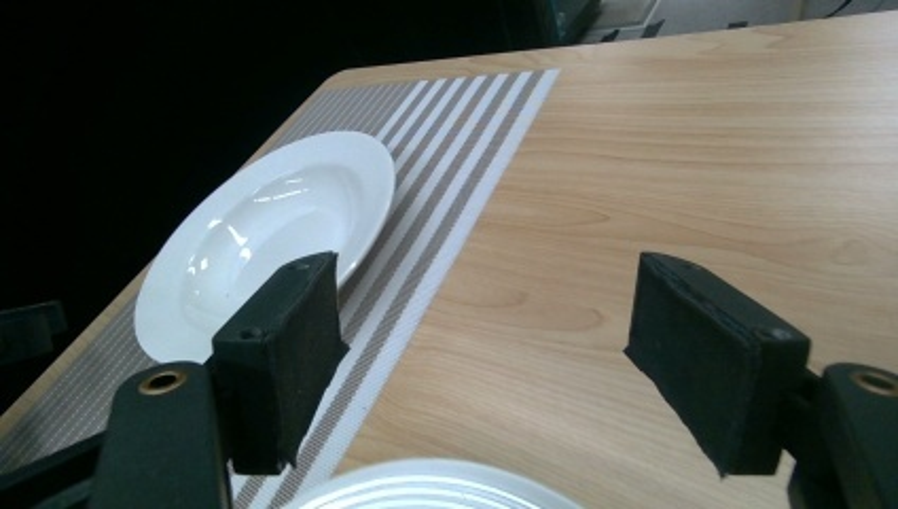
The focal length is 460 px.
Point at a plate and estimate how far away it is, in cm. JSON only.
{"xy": [301, 206], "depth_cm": 37.6}
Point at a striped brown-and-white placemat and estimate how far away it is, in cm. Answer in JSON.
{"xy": [450, 124], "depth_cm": 38.4}
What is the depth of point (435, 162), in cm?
35.6
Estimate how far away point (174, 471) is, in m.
0.051
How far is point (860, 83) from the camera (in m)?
0.241
